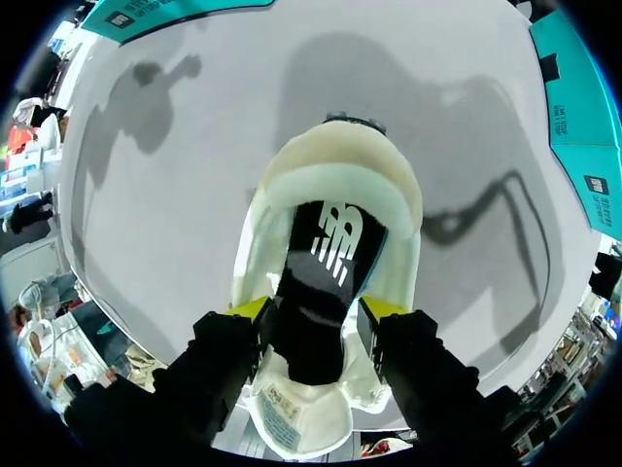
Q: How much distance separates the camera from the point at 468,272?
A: roughly 17 cm
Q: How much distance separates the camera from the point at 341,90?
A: roughly 15 cm
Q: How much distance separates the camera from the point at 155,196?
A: roughly 19 cm
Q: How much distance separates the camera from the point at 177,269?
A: roughly 20 cm
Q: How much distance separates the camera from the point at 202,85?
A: roughly 15 cm
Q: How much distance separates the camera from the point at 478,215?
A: roughly 16 cm
